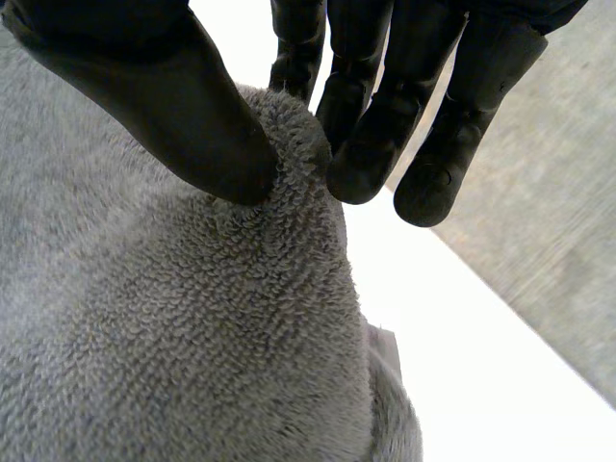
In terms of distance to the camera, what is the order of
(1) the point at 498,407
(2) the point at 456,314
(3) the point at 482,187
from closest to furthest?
(1) the point at 498,407, (2) the point at 456,314, (3) the point at 482,187

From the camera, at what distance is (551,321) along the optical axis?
528mm

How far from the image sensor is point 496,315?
1.752ft

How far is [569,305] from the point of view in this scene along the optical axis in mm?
512

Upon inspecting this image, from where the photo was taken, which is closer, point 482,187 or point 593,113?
point 593,113

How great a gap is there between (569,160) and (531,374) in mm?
291

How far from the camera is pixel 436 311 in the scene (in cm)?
47.5

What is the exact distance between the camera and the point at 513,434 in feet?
1.199

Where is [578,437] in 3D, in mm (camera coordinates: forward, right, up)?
(402, 293, -224)

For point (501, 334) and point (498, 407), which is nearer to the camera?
point (498, 407)

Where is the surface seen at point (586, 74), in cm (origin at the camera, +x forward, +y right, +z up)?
(50.0, 37.6, 20.4)

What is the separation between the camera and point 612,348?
475 mm

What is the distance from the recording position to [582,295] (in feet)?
1.642

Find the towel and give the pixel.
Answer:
(173, 327)

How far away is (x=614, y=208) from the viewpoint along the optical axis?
47.5 cm

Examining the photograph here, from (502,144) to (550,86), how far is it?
98 mm

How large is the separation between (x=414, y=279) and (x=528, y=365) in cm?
17.2

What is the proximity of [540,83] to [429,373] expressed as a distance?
1.466 feet
